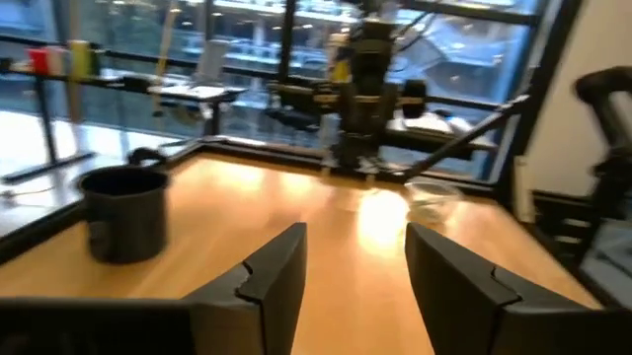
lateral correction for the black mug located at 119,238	Left by 23.1 centimetres
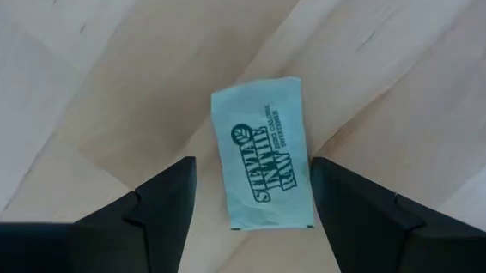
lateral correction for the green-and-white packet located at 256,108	Right by 0.4 centimetres
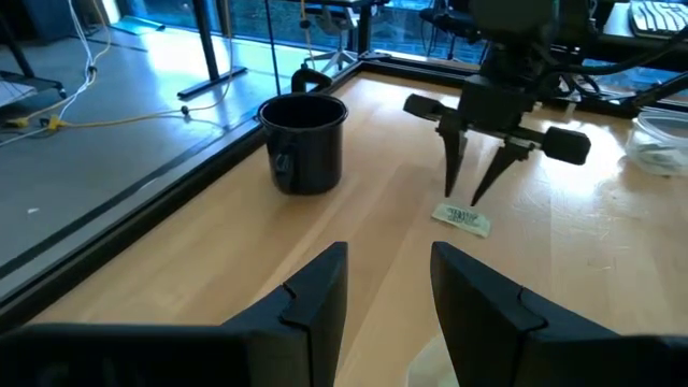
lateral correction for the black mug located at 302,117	Left by 6.8 centimetres
